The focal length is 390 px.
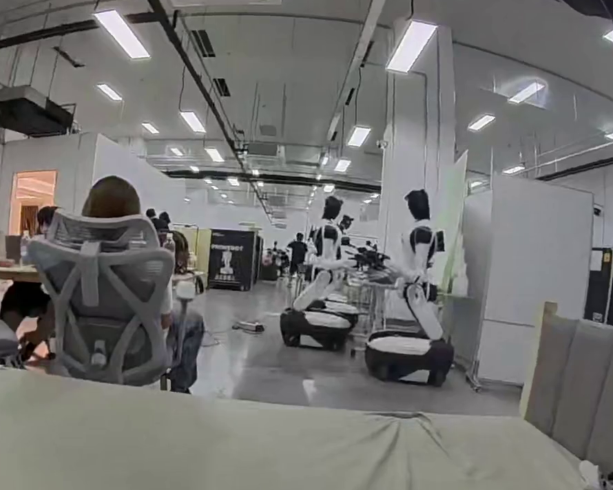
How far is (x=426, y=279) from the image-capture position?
119.66 inches

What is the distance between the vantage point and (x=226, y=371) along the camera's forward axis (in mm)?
2780

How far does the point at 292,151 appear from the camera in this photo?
818.2cm

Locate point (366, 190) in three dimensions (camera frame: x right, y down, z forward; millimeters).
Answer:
(1160, -1066, 7609)

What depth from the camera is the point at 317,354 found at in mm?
3575

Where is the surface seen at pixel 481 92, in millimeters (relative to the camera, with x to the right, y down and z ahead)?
(3196, -2865, 6514)

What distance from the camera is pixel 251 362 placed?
10.175 ft

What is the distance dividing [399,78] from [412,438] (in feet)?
20.344

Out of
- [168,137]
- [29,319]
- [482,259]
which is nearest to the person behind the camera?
[29,319]

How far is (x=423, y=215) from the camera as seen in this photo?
10.172 feet

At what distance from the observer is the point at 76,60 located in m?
6.263

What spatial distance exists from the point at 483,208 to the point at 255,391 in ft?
8.036

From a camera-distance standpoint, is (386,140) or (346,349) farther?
(386,140)

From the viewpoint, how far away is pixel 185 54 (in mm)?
4917

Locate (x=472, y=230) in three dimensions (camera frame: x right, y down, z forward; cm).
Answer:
(154.9, -18.2, 349.7)

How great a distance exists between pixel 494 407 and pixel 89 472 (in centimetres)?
267.2

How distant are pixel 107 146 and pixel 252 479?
7212 millimetres

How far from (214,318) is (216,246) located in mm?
2593

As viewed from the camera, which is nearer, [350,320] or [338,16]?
[350,320]

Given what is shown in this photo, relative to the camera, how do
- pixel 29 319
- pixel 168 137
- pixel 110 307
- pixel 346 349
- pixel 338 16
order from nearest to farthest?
pixel 110 307, pixel 29 319, pixel 346 349, pixel 338 16, pixel 168 137

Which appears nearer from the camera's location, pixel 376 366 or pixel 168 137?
pixel 376 366

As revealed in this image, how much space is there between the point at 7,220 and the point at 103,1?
4490 mm

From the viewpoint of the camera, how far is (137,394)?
963 mm
